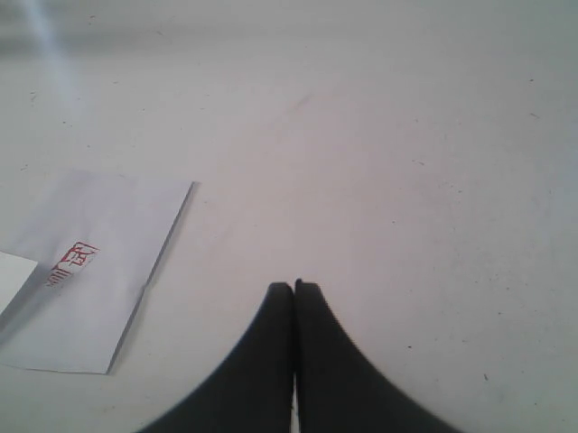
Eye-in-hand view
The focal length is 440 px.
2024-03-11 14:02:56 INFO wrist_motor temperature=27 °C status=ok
Input: Find the real distance, not the image one, between the white paper seen at (100, 280) and point (15, 159). Answer in meters.
Output: 0.150
Input: Depth reading at the white paper seen at (100, 280) (meters)?
Output: 0.253
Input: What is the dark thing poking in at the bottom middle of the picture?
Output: The black gripper
Input: Which object lies further away from the lens, point (98, 20) or point (93, 340)?
Output: point (98, 20)
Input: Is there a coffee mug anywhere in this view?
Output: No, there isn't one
Input: Point (15, 159) closer than 0.2 meters to the lens?
Output: no
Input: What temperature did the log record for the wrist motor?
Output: 27 °C
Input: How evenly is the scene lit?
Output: The lighting is soft and mostly even, with a brighter glare patch toward the upper left.
